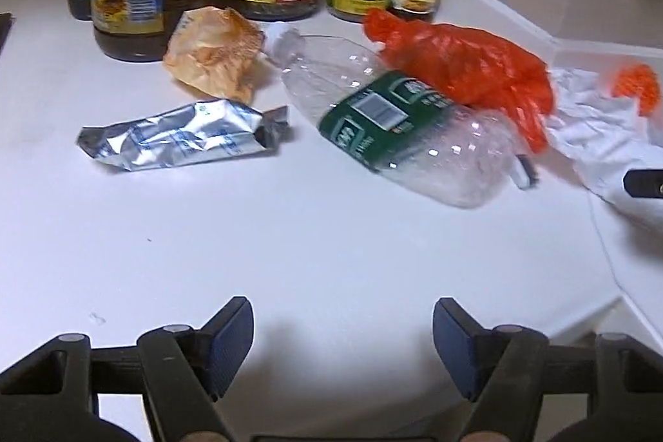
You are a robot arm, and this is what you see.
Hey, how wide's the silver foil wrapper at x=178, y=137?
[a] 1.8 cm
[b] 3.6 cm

b

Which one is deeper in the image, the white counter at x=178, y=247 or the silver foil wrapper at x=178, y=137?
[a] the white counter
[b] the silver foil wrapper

b

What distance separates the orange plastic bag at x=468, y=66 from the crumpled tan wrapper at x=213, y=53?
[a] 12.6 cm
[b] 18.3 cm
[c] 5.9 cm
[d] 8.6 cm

b

